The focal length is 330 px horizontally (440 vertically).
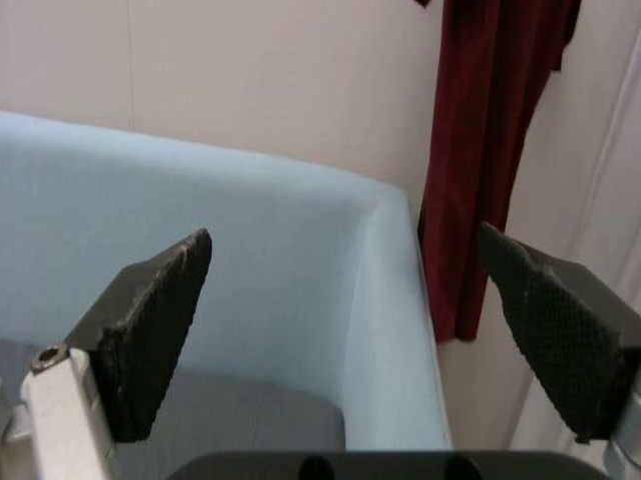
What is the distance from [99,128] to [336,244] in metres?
0.549

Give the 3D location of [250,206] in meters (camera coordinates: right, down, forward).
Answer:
(-0.146, -0.051, 0.678)

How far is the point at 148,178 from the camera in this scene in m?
0.677

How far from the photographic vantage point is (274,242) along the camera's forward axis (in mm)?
685

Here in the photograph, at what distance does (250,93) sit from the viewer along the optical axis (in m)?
0.747

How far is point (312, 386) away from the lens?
746mm

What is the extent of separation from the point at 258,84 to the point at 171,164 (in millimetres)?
233

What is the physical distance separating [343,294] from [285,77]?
0.382 metres

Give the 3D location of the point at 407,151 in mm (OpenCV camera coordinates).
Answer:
(202, -154, 765)

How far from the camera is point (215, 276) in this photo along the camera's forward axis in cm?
70.9

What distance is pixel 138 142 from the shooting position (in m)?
0.694

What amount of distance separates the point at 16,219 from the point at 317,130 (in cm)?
67.8

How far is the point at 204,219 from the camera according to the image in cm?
68.4

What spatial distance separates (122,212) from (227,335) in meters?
0.298

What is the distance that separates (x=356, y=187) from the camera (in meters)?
0.682

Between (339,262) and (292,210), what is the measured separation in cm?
12.4

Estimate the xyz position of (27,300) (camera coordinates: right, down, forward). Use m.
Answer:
(-0.676, 0.104, 0.743)

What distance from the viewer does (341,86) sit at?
73.5 cm
